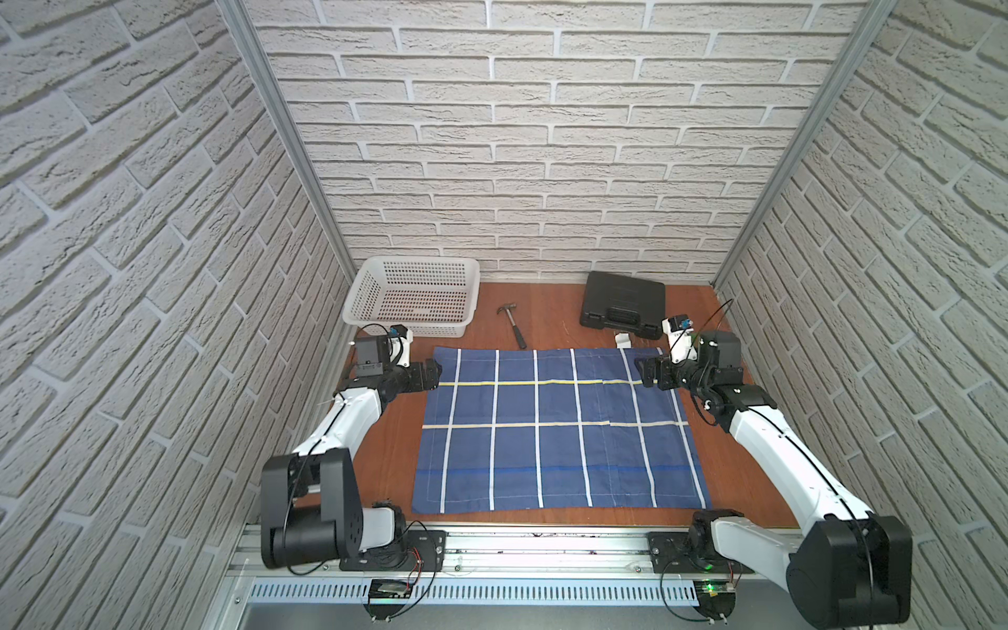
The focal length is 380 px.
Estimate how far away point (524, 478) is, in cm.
85.2
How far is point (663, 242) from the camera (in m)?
1.154
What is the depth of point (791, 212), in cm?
94.6
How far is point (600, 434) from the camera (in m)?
0.903
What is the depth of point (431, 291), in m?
1.192
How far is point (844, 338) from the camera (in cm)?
78.3
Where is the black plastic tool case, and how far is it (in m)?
(614, 303), 1.122 m
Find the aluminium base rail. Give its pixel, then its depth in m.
(556, 559), 0.753 m
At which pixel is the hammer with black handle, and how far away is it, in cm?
(508, 307), 115.0 cm
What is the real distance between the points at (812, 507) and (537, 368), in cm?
66.1
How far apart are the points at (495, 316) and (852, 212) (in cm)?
86.2
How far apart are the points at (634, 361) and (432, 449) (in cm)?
50.5
